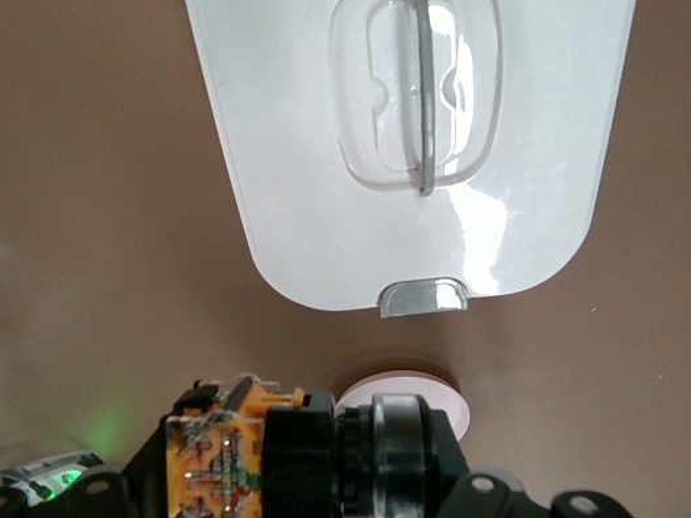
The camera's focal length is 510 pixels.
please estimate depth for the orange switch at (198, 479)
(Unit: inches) 5 in.
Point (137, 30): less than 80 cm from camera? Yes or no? Yes.
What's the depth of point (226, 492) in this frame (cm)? 12 cm.
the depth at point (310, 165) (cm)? 32 cm.
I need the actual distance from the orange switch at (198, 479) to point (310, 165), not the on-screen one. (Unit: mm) 226 mm.
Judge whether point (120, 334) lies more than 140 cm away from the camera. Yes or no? No.
